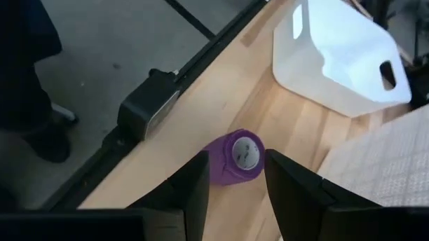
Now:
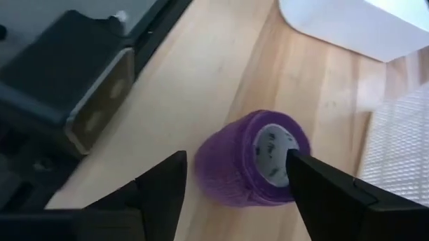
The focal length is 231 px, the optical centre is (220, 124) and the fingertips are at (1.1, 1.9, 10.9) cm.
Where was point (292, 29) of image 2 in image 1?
[279, 85]
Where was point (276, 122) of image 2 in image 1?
[249, 137]
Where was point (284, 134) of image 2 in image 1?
[253, 146]
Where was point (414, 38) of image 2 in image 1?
[365, 103]
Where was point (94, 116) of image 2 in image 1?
[156, 120]
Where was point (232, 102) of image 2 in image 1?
[229, 126]
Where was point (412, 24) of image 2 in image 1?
[361, 95]
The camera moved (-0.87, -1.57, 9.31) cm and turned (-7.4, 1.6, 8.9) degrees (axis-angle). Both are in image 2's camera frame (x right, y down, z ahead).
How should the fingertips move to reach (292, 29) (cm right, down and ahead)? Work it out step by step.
Match in image 1: (279, 85)
Lens distortion: small
Without the rotation = (279, 85) rotated by (7.4, -1.6, -8.9) degrees = (265, 45)
Shift in x = 265 - 292 = -27 px
Pixels from centre = 265 - 220 = 45 px
Depth = (focal length * move right - pixels from centre * move ahead) / shift = (231 * (-0.87) - 45 * 9.31) / (-27) = (-200.97 - 418.95) / (-27) = -619.92 / (-27) = 23.0 cm
Right of the camera = (x - centre x) * depth / focal length = (292 - 220) * 23.0 / 231 = 7.2 cm
Down from the camera = (y - centre y) * depth / focal length = (29 - 124) * 23.0 / 231 = -9.5 cm
Offset = (right, down, depth) - fingertips = (7.2, -9.5, 23.0) - (1.1, 1.9, 10.9) = (6.1, -11.4, 12.1) cm
Between the fingers? no
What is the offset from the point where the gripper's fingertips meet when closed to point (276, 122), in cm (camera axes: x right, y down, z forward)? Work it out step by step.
Match in image 1: (249, 137)
Lens distortion: small
Without the rotation = (249, 137) rotated by (7.4, -1.6, -8.9) degrees = (242, 103)
Shift in x = 242 - 276 = -34 px
Pixels from centre = 242 - 220 = 22 px
Depth = (focal length * move right - pixels from centre * move ahead) / shift = (231 * (-0.87) - 22 * 9.31) / (-34) = (-200.97 - 204.82) / (-34) = -405.79 / (-34) = 11.9 cm
Right of the camera = (x - centre x) * depth / focal length = (276 - 220) * 11.9 / 231 = 2.9 cm
Down from the camera = (y - centre y) * depth / focal length = (122 - 124) * 11.9 / 231 = -0.1 cm
Offset = (right, down, depth) - fingertips = (2.9, -0.1, 11.9) - (1.1, 1.9, 10.9) = (1.8, -2.0, 1.0) cm
Between the fingers? no
